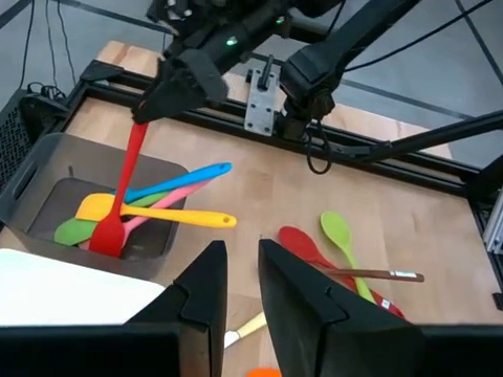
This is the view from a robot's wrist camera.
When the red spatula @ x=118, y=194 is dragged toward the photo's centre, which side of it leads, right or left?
right
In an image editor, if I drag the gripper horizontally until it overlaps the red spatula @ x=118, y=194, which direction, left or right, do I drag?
left
